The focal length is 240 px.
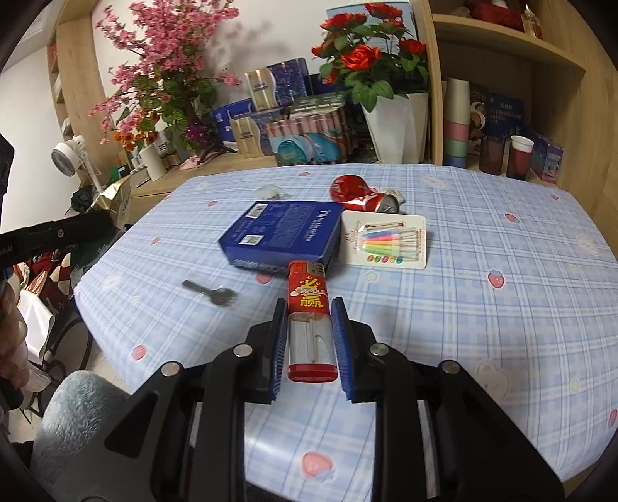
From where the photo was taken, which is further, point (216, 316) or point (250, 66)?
point (250, 66)

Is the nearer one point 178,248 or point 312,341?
point 312,341

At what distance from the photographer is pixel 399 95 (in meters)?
0.392

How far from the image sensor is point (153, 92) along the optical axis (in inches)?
28.62

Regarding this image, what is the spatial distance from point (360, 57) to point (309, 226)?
0.342m

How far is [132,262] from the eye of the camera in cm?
40.5

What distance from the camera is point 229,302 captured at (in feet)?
0.919

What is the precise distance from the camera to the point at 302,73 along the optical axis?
1.993 feet

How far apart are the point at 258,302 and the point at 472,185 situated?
44.3 cm

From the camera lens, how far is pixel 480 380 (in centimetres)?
14.7

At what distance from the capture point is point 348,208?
31.2 cm

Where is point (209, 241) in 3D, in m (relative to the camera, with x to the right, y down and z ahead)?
(-0.177, -0.012, 0.399)

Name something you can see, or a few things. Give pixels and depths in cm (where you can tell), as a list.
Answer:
- table (483, 239): 27.4 cm
- key (216, 295): 29.3 cm
- crushed red can (363, 195)
- red lighter (306, 295): 13.1 cm
- blue box (283, 232): 30.3 cm

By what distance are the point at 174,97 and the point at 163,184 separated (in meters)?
0.415

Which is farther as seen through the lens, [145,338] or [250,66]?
[250,66]

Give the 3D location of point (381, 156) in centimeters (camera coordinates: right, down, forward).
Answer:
(18.0, -22.8, 54.8)

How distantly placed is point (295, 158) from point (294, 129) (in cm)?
8.1

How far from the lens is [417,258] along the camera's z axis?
0.874ft
